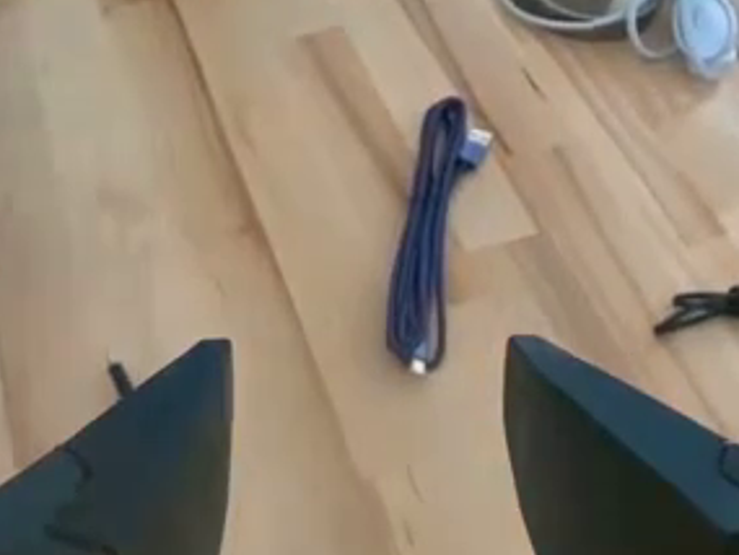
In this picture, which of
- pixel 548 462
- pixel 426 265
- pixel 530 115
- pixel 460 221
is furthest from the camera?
pixel 530 115

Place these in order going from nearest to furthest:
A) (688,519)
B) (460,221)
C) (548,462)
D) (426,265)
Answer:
(688,519)
(548,462)
(426,265)
(460,221)

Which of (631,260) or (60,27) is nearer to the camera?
(631,260)

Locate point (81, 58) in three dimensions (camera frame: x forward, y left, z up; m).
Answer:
(0.479, 0.171, 0.130)

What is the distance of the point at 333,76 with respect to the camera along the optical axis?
49.0cm

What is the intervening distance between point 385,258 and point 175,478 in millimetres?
356

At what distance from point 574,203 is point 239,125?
187mm

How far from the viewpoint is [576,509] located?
0.088m

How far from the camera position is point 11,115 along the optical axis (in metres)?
0.451

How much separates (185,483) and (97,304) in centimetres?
34.0

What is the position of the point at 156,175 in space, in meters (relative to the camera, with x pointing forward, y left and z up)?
(0.439, 0.114, 0.055)

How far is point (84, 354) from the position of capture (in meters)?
0.381

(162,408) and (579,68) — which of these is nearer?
(162,408)

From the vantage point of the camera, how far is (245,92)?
1.565ft

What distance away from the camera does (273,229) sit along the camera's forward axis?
42.8 centimetres

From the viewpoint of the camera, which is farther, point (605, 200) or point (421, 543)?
point (605, 200)

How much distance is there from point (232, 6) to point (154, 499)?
0.491m

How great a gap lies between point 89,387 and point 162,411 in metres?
0.313

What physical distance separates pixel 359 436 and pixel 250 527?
0.061m

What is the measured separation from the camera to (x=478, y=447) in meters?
0.378

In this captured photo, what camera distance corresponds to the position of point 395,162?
1.506 ft

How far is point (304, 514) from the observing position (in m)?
0.354

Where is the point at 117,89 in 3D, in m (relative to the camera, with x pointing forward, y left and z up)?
(0.469, 0.146, 0.109)
